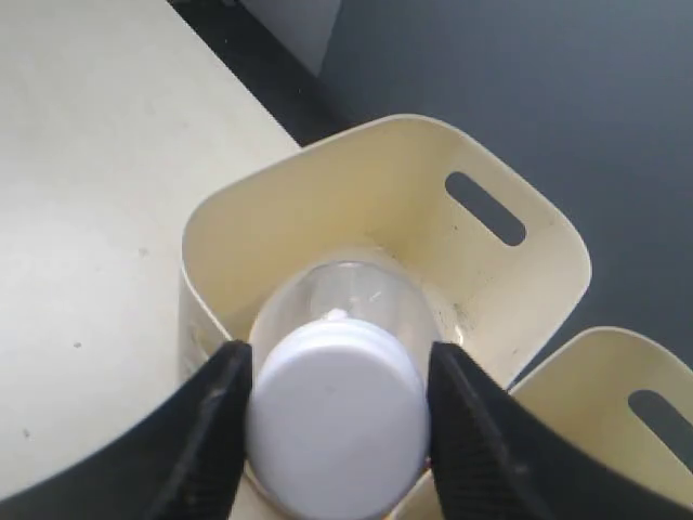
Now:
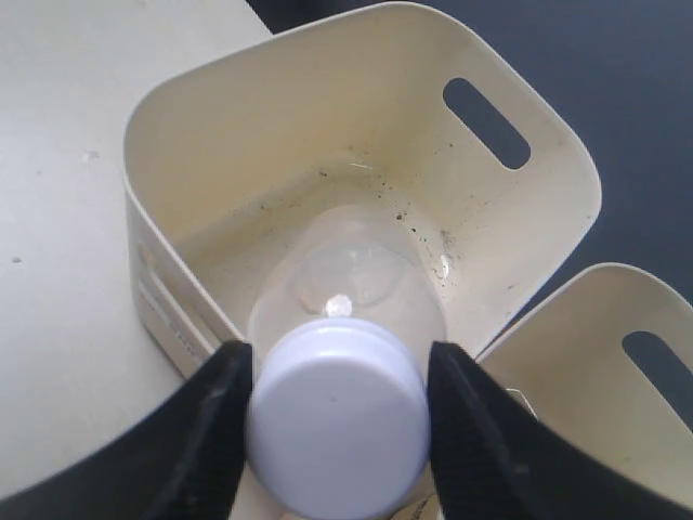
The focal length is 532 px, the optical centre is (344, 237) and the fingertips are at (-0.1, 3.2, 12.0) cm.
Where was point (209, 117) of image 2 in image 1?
[250, 215]
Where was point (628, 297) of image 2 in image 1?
[625, 357]
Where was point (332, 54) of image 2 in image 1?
[350, 160]
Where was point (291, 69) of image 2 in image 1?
[318, 174]
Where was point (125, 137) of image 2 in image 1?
[184, 233]
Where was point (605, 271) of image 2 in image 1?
[598, 334]
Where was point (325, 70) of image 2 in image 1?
[344, 173]
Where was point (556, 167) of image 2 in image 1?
[548, 243]
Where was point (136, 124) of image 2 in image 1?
[192, 224]
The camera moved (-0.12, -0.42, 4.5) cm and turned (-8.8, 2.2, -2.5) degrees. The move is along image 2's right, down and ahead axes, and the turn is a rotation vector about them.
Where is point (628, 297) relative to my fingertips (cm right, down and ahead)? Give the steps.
In image 1: (625, 357)
Lens distortion: small
With the camera's turn undone = (625, 357) rotated by (8.8, -2.2, 2.5) degrees = (590, 283)
Shift in x = 590 - 628 = -38 px
Pixels from centre = 590 - 344 = 246 px
Depth = (focal length * move right - pixels from centre * move ahead) / shift = (532 * (-0.12) - 246 * 4.5) / (-38) = (-63.84 - 1107) / (-38) = -1170.84 / (-38) = 30.8 cm
Right of the camera ≈ 16.2 cm
Down from the camera ≈ 3.4 cm
Offset = (right, down, depth) - fingertips = (16.2, 3.4, 30.8) - (-0.1, 3.2, 12.0) = (16.3, 0.2, 18.8) cm
Between the fingers? no
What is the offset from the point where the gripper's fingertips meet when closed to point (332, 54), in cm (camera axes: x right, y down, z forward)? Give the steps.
In image 1: (350, 160)
Lens distortion: small, but the shift is too small to rely on once the turn is undone
Depth by eye ≈ 32.1 cm
Right of the camera = (x - centre x) * depth / focal length = (332 - 344) * 32.1 / 532 = -0.7 cm
Down from the camera = (y - centre y) * depth / focal length = (54 - 237) * 32.1 / 532 = -11.0 cm
Offset = (right, down, depth) - fingertips = (-0.7, -11.0, 32.1) - (-0.1, 3.2, 12.0) = (-0.6, -14.2, 20.1) cm
Between the fingers? no
